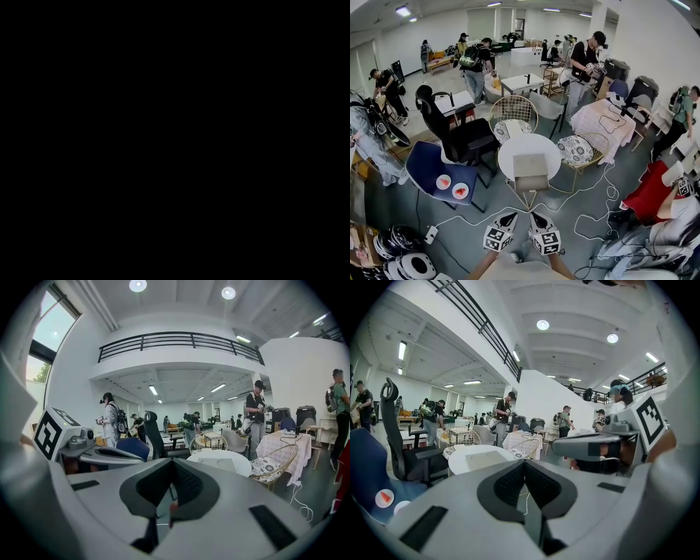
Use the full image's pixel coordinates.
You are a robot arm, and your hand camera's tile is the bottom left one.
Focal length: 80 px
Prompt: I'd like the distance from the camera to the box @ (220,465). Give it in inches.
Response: around 17.3 inches

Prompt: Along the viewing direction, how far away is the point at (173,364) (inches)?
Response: around 73.8 inches

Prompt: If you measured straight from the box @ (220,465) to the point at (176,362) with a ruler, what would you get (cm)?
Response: around 216.3 centimetres

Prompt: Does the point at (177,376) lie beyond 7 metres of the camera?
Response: no

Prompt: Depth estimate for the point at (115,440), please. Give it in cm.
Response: around 126.4 centimetres

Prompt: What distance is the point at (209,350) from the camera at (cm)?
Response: around 179.0 centimetres

